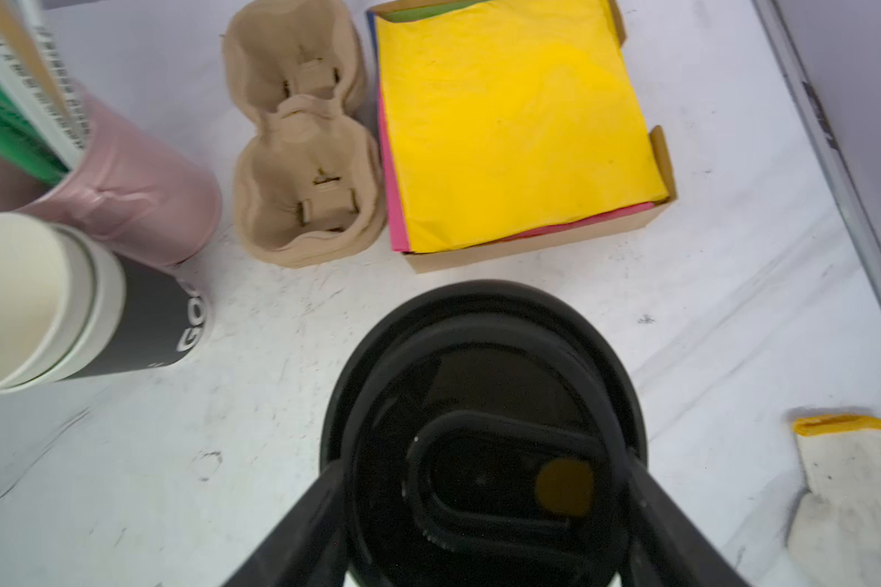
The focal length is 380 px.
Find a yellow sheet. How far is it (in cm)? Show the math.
Pixel: (513, 114)
Opposite edges: (390, 138), (632, 90)
Size in the image = √((632 - 390)² + (138 - 90)²) = 247 px
Physical size ≈ 19.9 cm
Depth = focal length × physical size / size in the image = 380 × 19.9 / 247 = 30.6 cm
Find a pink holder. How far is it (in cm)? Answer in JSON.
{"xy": [138, 197], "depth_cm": 25.1}
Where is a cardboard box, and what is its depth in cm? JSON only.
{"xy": [424, 263], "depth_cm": 29.0}
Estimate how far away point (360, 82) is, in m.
0.304
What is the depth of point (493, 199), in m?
0.279
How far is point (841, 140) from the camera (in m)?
0.365
